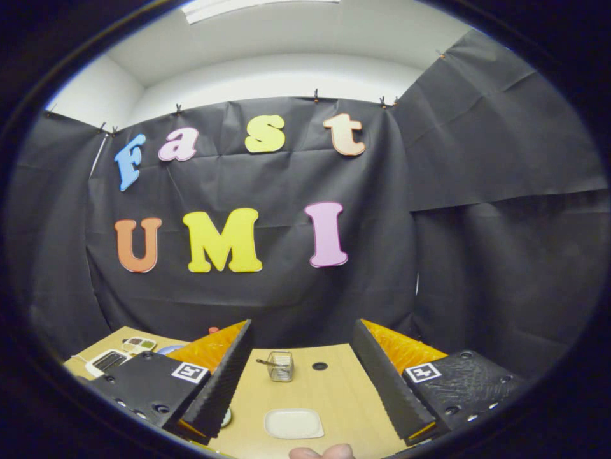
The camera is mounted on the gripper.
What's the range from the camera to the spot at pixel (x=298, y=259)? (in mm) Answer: 860 mm.
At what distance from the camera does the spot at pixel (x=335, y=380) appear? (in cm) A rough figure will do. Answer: 48 cm.
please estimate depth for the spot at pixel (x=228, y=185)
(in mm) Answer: 860 mm.
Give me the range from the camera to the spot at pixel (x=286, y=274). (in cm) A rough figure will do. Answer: 85 cm.
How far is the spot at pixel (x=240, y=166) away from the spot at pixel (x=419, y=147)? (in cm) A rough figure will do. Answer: 81 cm.
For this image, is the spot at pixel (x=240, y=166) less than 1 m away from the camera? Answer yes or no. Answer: Yes.
